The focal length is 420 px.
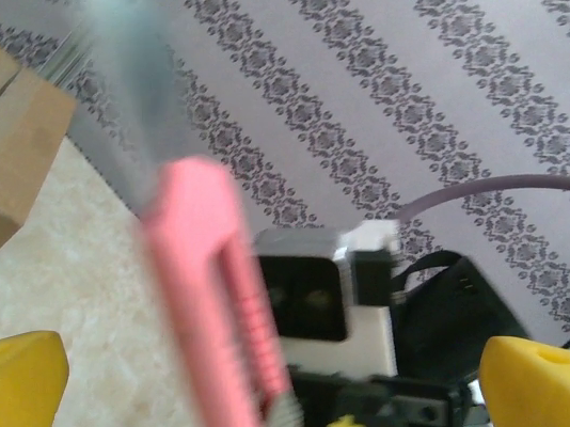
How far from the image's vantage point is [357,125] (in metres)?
0.702

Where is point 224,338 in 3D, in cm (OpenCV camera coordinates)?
(-1.1, 2.3, 7.8)

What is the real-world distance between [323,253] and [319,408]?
6.6 centimetres

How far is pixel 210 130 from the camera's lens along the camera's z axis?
74.5 cm

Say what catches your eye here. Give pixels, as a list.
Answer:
- pink knife (218, 296)

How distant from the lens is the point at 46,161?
0.379 meters

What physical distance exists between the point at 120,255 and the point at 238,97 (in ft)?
1.079

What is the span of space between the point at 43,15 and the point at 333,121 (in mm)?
489

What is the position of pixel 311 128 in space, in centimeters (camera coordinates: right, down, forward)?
(4.4, -14.5, 71.5)

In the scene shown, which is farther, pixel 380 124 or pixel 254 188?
pixel 254 188

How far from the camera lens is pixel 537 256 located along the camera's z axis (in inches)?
27.88

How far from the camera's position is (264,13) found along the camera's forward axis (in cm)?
68.2

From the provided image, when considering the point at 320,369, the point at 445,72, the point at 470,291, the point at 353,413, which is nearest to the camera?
the point at 353,413

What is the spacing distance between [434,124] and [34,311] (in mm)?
622

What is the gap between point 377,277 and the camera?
16.4 cm

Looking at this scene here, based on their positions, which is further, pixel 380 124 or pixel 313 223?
pixel 313 223

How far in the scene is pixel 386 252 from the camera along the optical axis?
16.7 cm

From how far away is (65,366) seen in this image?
0.095 metres
